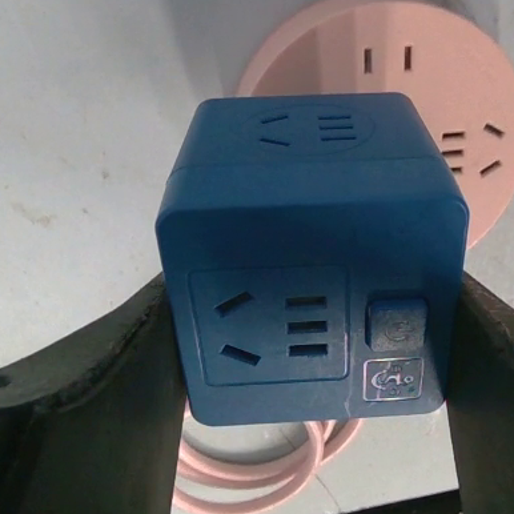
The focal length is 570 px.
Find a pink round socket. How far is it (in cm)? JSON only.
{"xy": [488, 113], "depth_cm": 19.0}
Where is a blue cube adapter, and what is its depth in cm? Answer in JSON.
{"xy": [314, 220], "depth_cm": 10.5}
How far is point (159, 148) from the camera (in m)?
0.206
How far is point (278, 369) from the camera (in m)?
0.120
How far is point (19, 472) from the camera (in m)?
0.061
